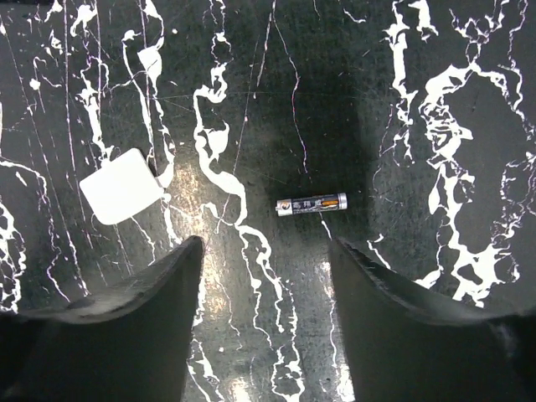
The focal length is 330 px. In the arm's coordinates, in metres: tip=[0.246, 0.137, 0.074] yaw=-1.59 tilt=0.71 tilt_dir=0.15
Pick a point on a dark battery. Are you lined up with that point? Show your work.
Dark battery: pixel (311, 203)
Where the gripper would land, going straight down: (282, 217)
Offset right in the image ≈ 0.019 m
Offset up in the image ≈ 0.010 m
Image right, in the arm's axes = (cos(yaw), sin(yaw)) = (cos(-1.59), sin(-1.59)) = (-0.019, -1.000)
Image up, in the arm's axes = (-sin(yaw), cos(yaw)) = (1.000, -0.019)
Move = offset right × image right + offset up × image up = 0.019 × (-0.019, -1.000) + 0.010 × (1.000, -0.019) = (0.010, -0.019) m
Goal = tip + move = (0.246, 0.137) + (0.010, -0.019) = (0.256, 0.118) m
Length of the move = √(0.010² + (-0.019)²) = 0.021 m
Lined up (within 0.02 m)? 0.021 ≥ 0.02, so no
